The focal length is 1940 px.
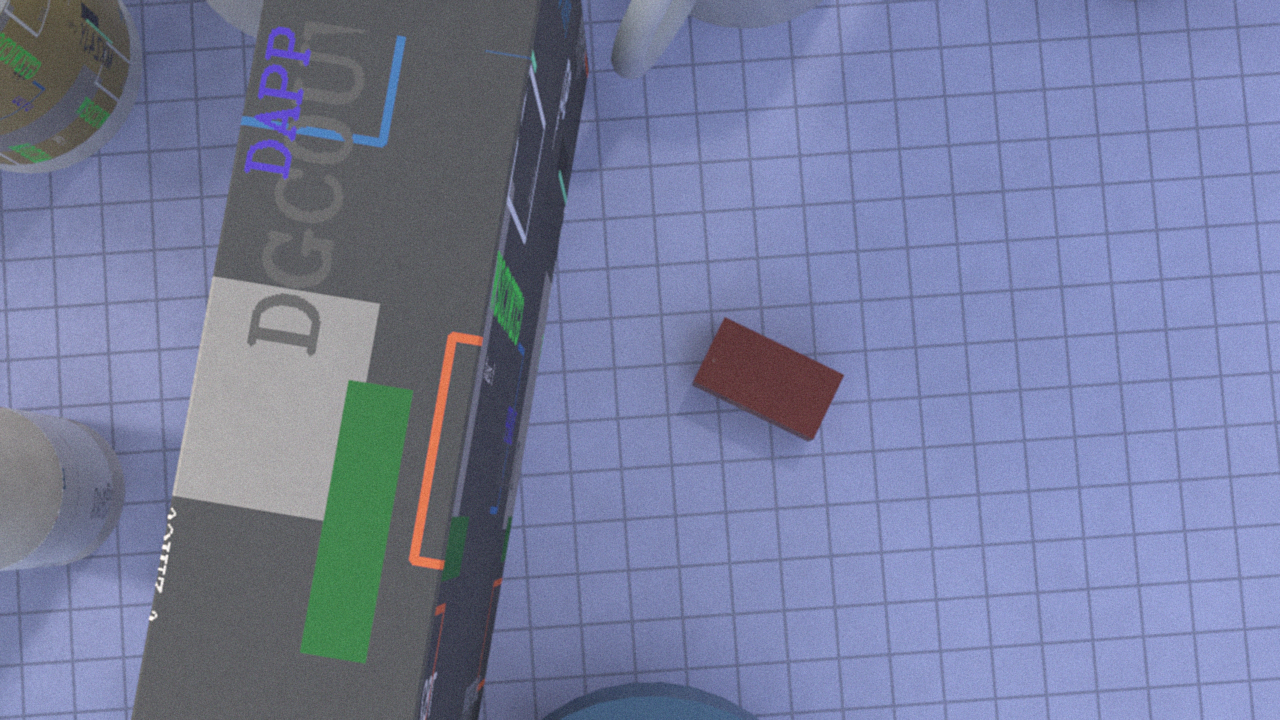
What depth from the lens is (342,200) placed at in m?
0.410

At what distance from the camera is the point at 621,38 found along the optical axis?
0.546m

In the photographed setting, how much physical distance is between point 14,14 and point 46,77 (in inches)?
1.65

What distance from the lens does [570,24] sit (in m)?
0.506

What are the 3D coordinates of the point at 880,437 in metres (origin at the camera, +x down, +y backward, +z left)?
(0.024, -0.603, -0.075)

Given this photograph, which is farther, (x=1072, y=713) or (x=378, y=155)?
(x=1072, y=713)

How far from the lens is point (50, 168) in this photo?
606 millimetres

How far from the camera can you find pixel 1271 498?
0.602m

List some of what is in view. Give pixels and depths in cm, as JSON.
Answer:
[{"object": "block", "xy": [768, 380], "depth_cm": 58.5}]

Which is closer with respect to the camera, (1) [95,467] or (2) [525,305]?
(2) [525,305]

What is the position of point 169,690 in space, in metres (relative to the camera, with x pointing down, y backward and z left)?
(0.068, -0.401, 0.097)

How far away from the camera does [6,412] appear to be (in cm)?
52.7

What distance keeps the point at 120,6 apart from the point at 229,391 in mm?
238

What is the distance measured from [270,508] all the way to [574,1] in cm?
17.2

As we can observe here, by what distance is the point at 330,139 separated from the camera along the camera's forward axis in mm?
411

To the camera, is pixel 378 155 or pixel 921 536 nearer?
pixel 378 155

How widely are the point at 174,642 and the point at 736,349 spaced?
231 mm

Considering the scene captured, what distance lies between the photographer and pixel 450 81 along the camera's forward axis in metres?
0.412
